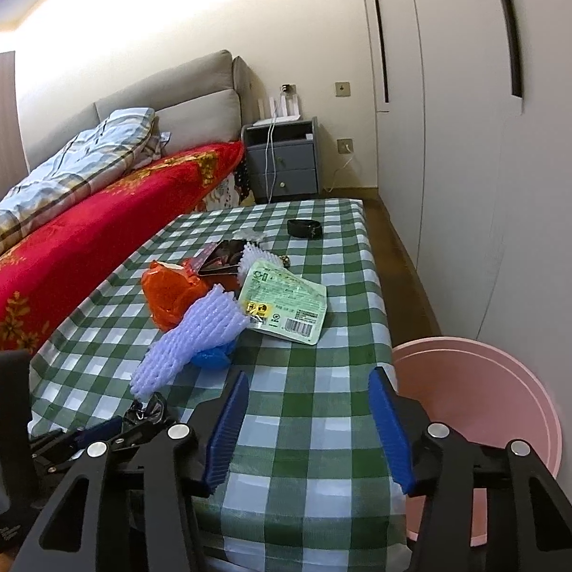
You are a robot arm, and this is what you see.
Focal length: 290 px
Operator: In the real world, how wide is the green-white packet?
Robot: About 98 millimetres.
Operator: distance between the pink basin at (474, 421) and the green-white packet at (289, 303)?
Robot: About 318 millimetres.
